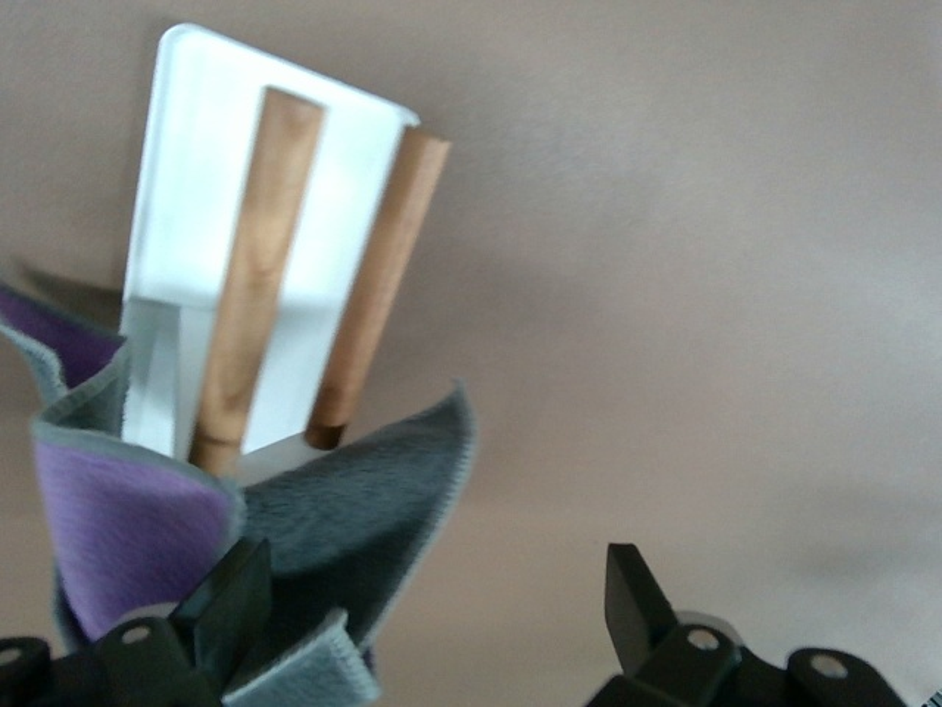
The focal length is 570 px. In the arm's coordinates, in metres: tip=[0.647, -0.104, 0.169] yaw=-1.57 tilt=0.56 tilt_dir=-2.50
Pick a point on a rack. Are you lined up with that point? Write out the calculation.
Rack: at (200, 221)
Where the gripper would land: (339, 325)
Error right in the image ≈ -0.054 m
Error up in the image ≈ 0.064 m
Image right, in the arm's axes = (cos(yaw), sin(yaw)) = (cos(-1.57), sin(-1.57)) = (0.001, -1.000)
Image up, in the arm's axes = (-sin(yaw), cos(yaw)) = (1.000, 0.001)
Move = error right * image right + error up * image up = -0.054 * (0.001, -1.000) + 0.064 * (1.000, 0.001) = (0.064, 0.054) m
New position = tip + move = (0.647, -0.104) + (0.064, 0.054) = (0.711, -0.050) m
Length of the move = sqrt(0.064^2 + 0.054^2) = 0.084 m
Lined up (within 0.02 m)? 0.084 >= 0.02, so no
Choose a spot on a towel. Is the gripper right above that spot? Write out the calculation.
Towel: at (353, 523)
Where the gripper would land: (339, 325)
Error right in the image ≈ -0.018 m, ignoring height (the point only appears right of the landing spot because of the viewpoint)
Error up in the image ≈ -0.021 m
Image right, in the arm's axes = (cos(yaw), sin(yaw)) = (cos(-1.57), sin(-1.57)) = (0.001, -1.000)
Image up, in the arm's axes = (-sin(yaw), cos(yaw)) = (1.000, 0.001)
Move = error right * image right + error up * image up = -0.018 * (0.001, -1.000) + (-0.021) * (1.000, 0.001) = (-0.021, 0.018) m
New position = tip + move = (0.647, -0.104) + (-0.021, 0.018) = (0.626, -0.086) m
Length of the move = sqrt((-0.021)^2 + 0.018^2) = 0.028 m
Lined up (within 0.02 m)? 0.028 >= 0.02, so no
